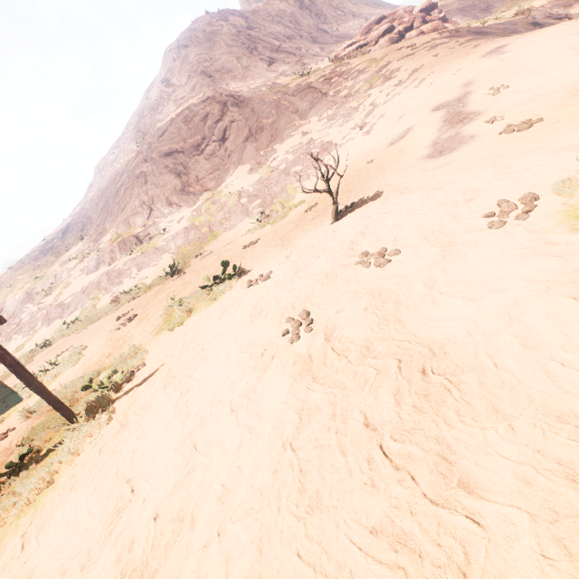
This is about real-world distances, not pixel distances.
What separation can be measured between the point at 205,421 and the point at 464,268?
363 centimetres

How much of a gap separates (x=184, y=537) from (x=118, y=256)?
2316cm

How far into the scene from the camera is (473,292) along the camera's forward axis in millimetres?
3102

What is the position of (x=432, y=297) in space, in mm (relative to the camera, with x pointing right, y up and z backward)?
(1670, -90, -3371)

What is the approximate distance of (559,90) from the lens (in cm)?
762

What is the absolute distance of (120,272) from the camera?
62.3 feet

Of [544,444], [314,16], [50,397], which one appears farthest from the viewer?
[314,16]

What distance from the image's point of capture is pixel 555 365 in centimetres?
205

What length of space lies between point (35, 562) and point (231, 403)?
7.66 feet

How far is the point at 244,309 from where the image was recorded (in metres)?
5.96

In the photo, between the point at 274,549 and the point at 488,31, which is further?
the point at 488,31

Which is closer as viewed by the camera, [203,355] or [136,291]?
[203,355]

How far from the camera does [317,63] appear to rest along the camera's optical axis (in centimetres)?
2959

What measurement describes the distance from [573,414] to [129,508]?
3.78 meters

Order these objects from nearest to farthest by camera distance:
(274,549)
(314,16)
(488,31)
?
(274,549), (488,31), (314,16)

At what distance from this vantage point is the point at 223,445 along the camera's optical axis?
3002mm

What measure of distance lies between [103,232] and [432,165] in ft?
88.9

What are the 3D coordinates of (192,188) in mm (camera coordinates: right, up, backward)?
(-8110, 8411, -24141)

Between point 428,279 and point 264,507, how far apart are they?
10.1ft

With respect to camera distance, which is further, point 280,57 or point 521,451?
point 280,57

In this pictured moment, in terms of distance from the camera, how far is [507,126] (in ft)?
24.3

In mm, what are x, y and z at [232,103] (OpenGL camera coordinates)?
(-4809, 15563, -24234)

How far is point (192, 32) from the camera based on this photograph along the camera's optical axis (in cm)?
3712
